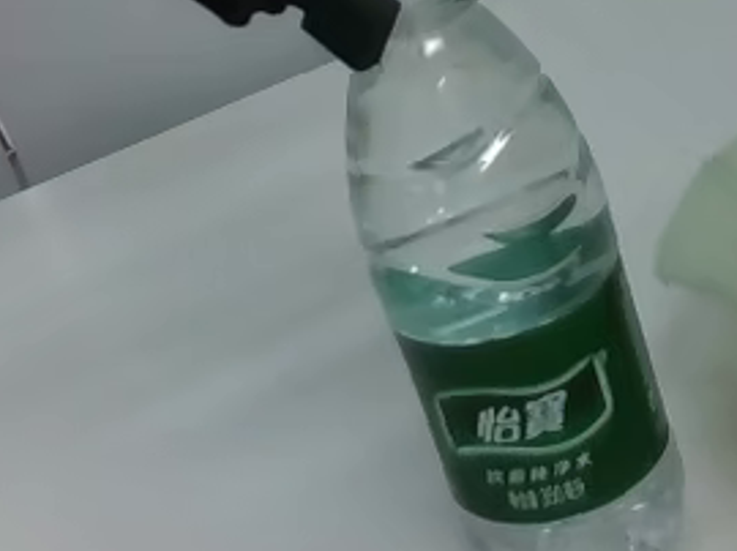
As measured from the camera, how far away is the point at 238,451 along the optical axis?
0.54 m

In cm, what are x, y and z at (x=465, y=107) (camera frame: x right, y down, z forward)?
(2.2, -3.8, 37.0)

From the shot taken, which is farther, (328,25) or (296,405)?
(296,405)

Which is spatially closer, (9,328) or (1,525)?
(1,525)

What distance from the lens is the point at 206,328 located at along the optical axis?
24.55 inches

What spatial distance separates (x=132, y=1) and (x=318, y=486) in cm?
42.5

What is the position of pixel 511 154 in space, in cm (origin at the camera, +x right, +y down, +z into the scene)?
(3.2, -2.7, 37.0)

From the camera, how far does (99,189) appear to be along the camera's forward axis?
2.604 ft

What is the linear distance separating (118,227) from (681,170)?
0.848 feet

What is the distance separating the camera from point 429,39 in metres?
0.37

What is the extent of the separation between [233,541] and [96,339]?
173 mm

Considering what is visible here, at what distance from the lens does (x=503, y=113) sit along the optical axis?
371mm

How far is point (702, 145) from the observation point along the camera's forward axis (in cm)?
63.3

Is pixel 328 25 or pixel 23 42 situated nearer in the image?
pixel 328 25

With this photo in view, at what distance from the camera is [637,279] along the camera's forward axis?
55.8 centimetres

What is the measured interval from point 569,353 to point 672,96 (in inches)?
12.81

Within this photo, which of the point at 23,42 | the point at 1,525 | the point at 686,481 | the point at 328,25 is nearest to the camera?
the point at 328,25

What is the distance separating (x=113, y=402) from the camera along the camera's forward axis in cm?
59.4

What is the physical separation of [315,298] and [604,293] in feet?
0.80

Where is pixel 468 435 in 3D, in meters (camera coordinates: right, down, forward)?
(0.024, 0.039, 0.401)

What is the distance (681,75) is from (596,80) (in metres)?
0.04

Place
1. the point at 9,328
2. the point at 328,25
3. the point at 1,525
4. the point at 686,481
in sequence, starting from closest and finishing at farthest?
the point at 328,25
the point at 686,481
the point at 1,525
the point at 9,328

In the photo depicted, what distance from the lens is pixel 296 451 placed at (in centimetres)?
52.6
